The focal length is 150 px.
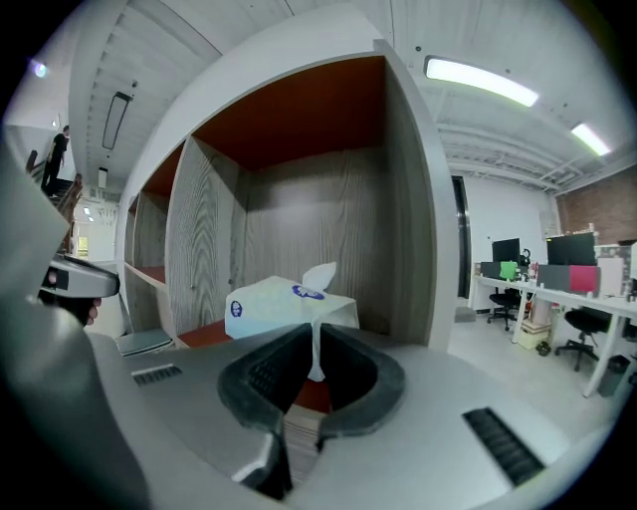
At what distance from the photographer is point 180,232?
0.481ft

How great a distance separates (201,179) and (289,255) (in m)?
0.17

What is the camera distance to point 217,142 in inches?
6.45

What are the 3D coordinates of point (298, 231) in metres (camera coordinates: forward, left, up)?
(0.221, 0.032, 0.031)

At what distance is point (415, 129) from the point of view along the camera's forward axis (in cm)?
6.0

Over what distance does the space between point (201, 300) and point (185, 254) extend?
0.222ft

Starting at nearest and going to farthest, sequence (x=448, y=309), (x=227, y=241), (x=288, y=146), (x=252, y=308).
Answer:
(x=448, y=309) < (x=252, y=308) < (x=288, y=146) < (x=227, y=241)

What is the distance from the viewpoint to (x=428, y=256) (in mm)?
65

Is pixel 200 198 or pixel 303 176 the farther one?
pixel 303 176

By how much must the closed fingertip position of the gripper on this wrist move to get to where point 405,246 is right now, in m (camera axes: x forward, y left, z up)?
(0.008, -0.078, 0.058)

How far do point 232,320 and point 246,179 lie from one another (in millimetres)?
239

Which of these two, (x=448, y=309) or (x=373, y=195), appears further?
(x=373, y=195)

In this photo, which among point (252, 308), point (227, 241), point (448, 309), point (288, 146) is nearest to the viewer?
point (448, 309)

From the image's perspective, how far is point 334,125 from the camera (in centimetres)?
15.1

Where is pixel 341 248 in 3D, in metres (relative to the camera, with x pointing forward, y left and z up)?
(0.200, -0.030, 0.005)

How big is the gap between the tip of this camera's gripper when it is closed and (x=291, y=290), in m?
0.04

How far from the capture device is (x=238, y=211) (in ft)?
0.79

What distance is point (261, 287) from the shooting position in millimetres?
148

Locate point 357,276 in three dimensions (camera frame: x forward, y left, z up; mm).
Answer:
(192, -50, -32)

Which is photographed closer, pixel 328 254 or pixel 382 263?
pixel 382 263

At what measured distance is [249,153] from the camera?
0.665ft

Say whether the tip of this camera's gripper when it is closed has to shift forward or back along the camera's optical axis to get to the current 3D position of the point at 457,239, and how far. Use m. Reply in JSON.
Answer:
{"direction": "back", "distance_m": 0.055}

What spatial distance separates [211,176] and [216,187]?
0.02 meters

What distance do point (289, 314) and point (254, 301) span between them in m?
0.04

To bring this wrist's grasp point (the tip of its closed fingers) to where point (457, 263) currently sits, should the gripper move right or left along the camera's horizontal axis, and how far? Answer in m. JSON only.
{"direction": "right", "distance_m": 0.067}

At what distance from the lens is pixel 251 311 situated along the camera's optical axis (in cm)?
13.7

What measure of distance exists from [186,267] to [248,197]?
0.532ft
